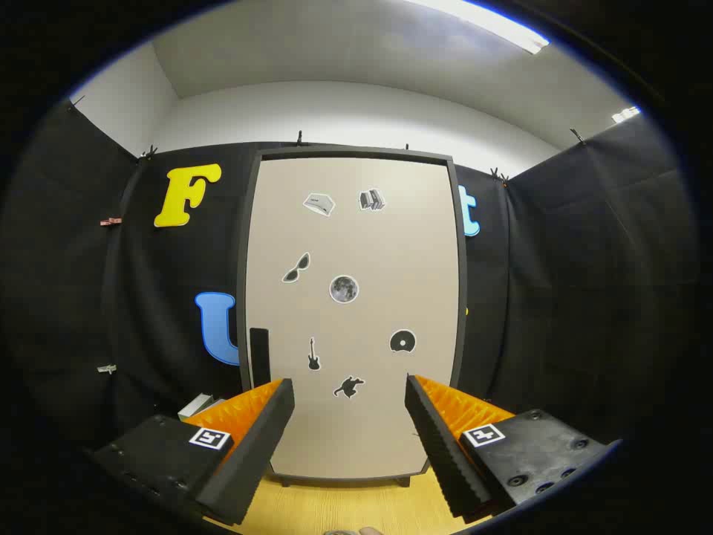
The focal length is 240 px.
[INFO] viewer distance to the spot at pixel [383, 225]: 38.7 cm.
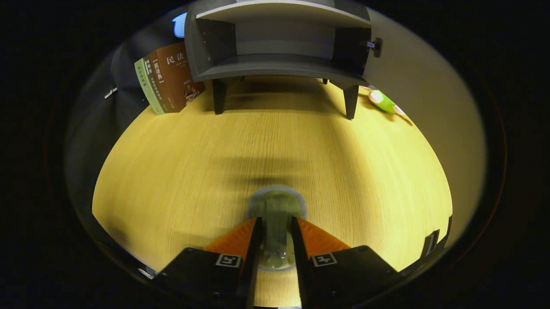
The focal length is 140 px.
[INFO] viewer distance to the yellow wood-grain tabletop at [176, 172]: 21.1 cm.
